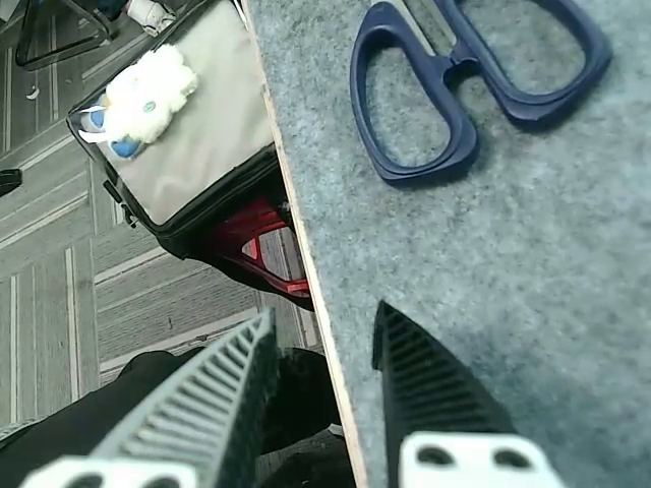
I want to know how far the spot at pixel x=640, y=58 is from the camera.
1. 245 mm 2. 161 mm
2
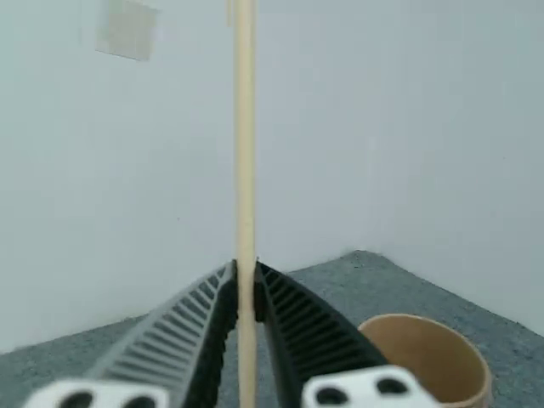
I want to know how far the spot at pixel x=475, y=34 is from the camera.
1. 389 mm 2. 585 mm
2
